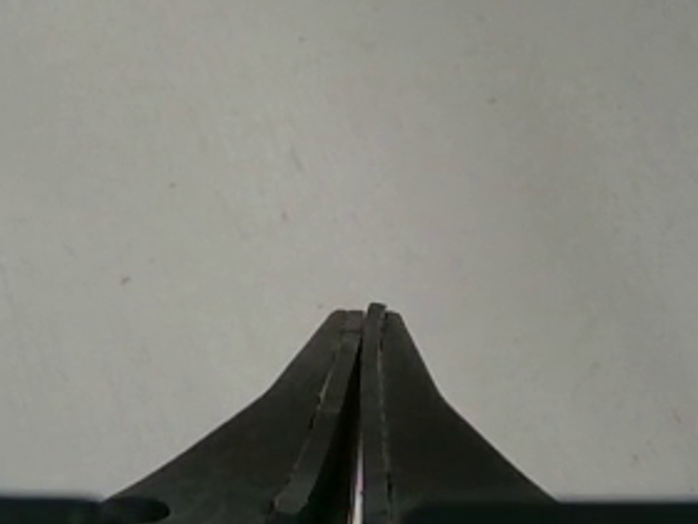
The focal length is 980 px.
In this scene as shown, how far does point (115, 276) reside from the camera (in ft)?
1.190

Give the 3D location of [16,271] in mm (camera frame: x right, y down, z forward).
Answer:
(-122, 3, 364)

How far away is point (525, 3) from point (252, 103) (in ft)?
0.408

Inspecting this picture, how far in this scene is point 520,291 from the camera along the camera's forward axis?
1.171 feet

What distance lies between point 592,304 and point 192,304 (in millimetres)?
146

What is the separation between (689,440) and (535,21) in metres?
0.183

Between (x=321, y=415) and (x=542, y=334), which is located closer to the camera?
(x=321, y=415)

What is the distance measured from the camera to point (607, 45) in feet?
1.311

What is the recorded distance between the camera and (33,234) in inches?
14.56

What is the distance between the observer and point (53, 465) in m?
0.336

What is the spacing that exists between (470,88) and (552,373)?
0.402 ft

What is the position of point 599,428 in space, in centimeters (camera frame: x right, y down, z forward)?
(8.8, 5.8, 33.7)

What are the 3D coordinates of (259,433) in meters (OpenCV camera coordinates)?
(-0.009, 0.018, 0.102)

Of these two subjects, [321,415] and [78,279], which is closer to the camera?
[321,415]

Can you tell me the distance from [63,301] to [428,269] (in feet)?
0.437

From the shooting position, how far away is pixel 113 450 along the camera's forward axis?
0.337 metres

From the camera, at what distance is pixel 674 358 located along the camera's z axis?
346 millimetres

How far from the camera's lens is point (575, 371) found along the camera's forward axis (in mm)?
345

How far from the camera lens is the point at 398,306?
35.6 cm

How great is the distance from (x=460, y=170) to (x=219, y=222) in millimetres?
95
